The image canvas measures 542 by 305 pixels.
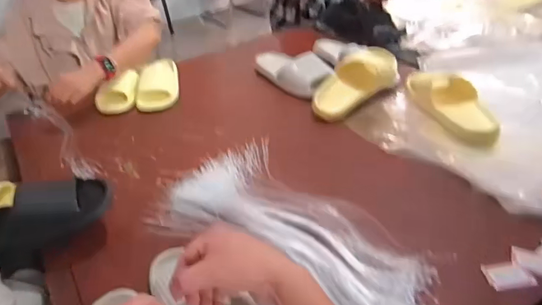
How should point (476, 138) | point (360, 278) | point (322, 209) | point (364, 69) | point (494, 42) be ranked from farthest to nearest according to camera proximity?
point (494, 42)
point (364, 69)
point (476, 138)
point (322, 209)
point (360, 278)

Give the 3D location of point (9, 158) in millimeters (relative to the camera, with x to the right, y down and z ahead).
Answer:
(-627, 16, 884)

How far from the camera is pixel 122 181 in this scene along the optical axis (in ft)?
2.451

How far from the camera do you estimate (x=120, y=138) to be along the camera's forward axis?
858 mm

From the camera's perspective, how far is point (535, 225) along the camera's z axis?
629 millimetres

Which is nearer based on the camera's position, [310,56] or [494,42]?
[310,56]

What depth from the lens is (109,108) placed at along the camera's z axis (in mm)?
950

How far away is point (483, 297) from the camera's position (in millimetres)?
559

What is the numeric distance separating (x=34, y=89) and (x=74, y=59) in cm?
16.5

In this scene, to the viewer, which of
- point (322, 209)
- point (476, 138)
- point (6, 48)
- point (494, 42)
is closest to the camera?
point (322, 209)

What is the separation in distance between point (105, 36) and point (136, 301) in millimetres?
921

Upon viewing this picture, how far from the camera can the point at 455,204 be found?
2.278 ft

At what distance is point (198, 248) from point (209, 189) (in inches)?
11.33

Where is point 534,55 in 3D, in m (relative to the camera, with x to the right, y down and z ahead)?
(0.660, -0.251, 1.125)

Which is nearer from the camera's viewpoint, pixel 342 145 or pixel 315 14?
pixel 342 145

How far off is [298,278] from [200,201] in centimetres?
31.6

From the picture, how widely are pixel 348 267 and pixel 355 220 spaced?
9.1 centimetres

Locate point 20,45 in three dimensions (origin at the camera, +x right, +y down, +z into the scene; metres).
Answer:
(-0.730, -0.311, 1.068)

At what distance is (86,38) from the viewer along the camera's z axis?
111.5 cm

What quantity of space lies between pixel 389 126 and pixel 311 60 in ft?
0.972

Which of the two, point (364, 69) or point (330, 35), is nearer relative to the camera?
point (364, 69)

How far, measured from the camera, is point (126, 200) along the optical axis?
709 mm

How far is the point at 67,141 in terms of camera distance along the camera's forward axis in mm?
831
